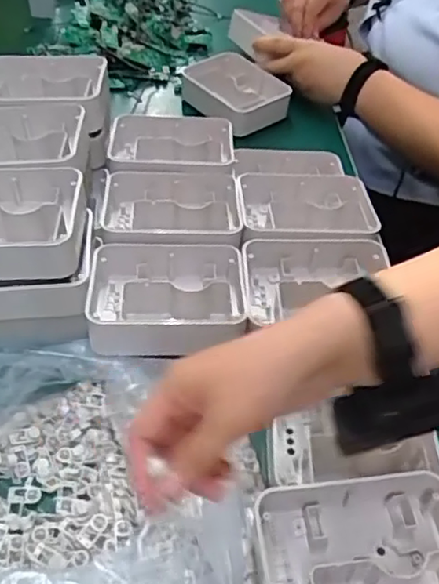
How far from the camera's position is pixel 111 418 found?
19.25 inches

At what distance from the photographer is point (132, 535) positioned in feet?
1.415

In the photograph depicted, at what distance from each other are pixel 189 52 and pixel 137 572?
0.730m

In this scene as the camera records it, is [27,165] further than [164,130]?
No

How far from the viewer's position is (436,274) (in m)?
0.340

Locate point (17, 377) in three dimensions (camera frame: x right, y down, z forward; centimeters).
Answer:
(-16.1, 6.8, 49.9)

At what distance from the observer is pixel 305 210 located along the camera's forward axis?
60.2 centimetres

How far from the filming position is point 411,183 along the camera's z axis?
0.885m

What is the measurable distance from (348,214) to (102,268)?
236 millimetres

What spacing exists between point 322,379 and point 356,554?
16.0 cm

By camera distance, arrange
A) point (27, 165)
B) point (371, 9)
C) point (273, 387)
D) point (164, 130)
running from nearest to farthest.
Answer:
point (273, 387), point (27, 165), point (164, 130), point (371, 9)

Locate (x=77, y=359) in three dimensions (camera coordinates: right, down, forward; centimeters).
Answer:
(-11.3, 5.3, 50.0)

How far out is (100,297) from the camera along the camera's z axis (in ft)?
1.813

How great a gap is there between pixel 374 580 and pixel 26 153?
0.444 metres

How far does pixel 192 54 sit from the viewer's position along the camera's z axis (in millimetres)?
912

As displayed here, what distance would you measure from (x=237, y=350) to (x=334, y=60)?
0.581m

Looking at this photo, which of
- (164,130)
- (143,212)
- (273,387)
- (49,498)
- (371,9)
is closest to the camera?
(273,387)

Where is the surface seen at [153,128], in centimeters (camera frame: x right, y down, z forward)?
(-7.3, -18.0, 68.1)

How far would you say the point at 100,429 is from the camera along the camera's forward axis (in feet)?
1.615

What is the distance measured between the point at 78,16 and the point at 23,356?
24.19 inches

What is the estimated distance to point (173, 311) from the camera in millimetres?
525

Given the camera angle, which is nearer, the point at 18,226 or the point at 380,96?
the point at 18,226

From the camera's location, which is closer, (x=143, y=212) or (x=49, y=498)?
(x=49, y=498)
